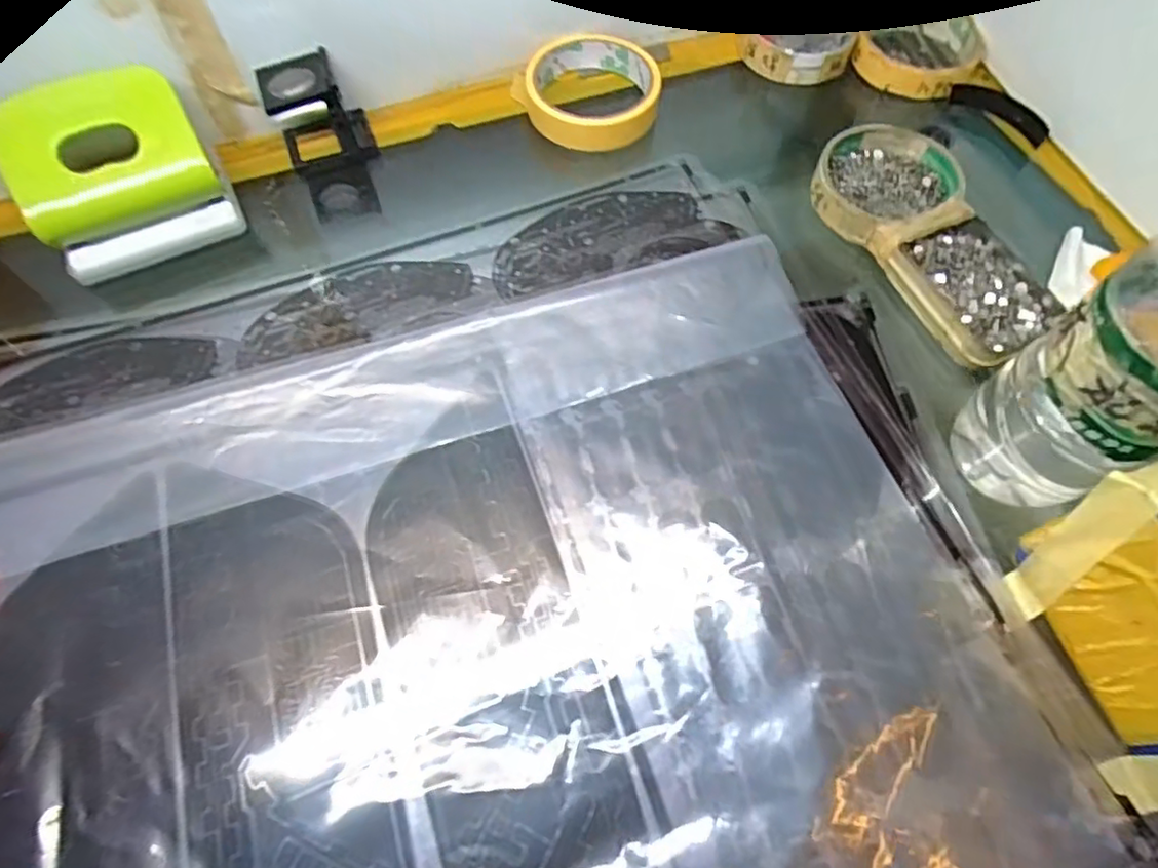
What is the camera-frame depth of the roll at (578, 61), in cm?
43.0
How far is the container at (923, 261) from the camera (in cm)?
37.5
